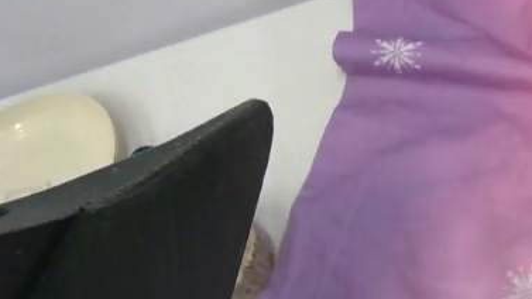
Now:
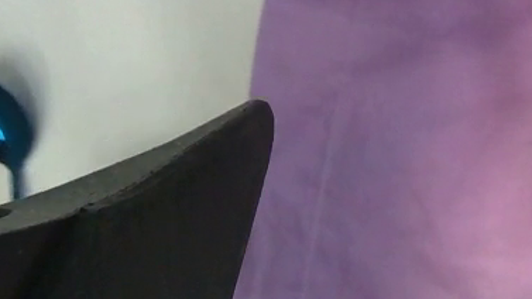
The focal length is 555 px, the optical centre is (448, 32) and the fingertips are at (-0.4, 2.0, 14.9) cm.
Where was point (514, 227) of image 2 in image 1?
[472, 259]
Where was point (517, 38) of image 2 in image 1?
[480, 135]
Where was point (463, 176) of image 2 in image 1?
[440, 223]
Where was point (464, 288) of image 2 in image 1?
out of view
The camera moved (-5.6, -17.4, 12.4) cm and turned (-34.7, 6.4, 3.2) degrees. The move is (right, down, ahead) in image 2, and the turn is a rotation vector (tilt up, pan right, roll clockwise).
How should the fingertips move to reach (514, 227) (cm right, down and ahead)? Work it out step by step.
Match in image 1: (472, 259)
Lens distortion: small
Corrected for the turn = (472, 259) rotated by (34.7, -6.4, -3.2) degrees = (411, -91)
Shift in y = -91 − 227 = -318 px
Pixels from centre = -91 − 32 = -123 px
Depth = (focal length × move down − pixels from centre × move ahead) ÷ shift = (555 × (-17.4) − (-123) × 12.4) ÷ (-318) = (-9657 − (-1525.2)) ÷ (-318) = -8131.8 ÷ (-318) = 25.6 cm
Right of the camera = (x − centre x) × depth ÷ focal length = (514 − 448) × 25.6 ÷ 555 = 3.0 cm
Down from the camera = (y − centre y) × depth ÷ focal length = (227 − 32) × 25.6 ÷ 555 = 9.0 cm
Offset = (right, down, depth) − fingertips = (3.0, 9.0, 25.6) − (-0.4, 2.0, 14.9) = (3.4, 7.0, 10.7) cm
Between the fingers? no
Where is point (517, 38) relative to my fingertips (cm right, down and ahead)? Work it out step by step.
Match in image 1: (480, 135)
Lens distortion: small
Corrected for the turn = (480, 135) rotated by (34.7, -6.4, -3.2) degrees = (412, -218)
Shift in y = -218 − 38 = -256 px
Pixels from centre = -218 − 32 = -250 px
Depth = (focal length × move down − pixels from centre × move ahead) ÷ shift = (555 × (-17.4) − (-250) × 12.4) ÷ (-256) = (-9657 − (-3100)) ÷ (-256) = -6557 ÷ (-256) = 25.6 cm
Right of the camera = (x − centre x) × depth ÷ focal length = (517 − 448) × 25.6 ÷ 555 = 3.2 cm
Down from the camera = (y − centre y) × depth ÷ focal length = (38 − 32) × 25.6 ÷ 555 = 0.3 cm
Offset = (right, down, depth) − fingertips = (3.2, 0.3, 25.6) − (-0.4, 2.0, 14.9) = (3.6, -1.7, 10.7) cm
Between the fingers? no
